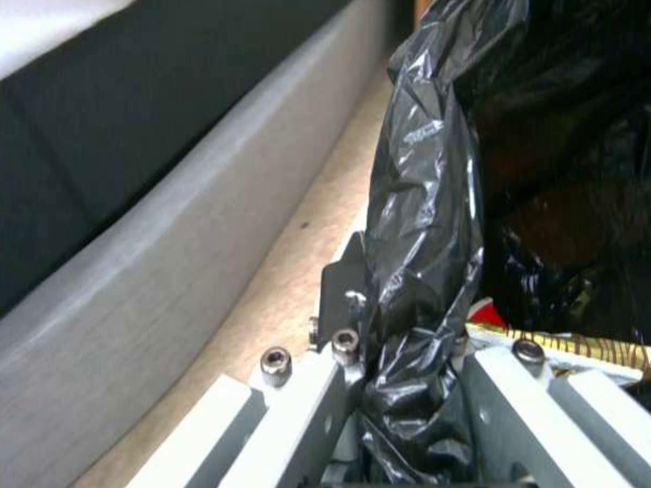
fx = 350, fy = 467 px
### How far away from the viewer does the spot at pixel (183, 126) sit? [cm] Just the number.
38.8

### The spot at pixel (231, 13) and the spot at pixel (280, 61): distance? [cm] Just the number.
9.7

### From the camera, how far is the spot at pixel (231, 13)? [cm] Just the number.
39.5

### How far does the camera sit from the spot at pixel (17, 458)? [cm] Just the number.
35.0

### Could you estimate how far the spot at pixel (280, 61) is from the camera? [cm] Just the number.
48.1

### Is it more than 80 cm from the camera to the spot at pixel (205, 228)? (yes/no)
No

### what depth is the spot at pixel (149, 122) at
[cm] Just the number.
35.6

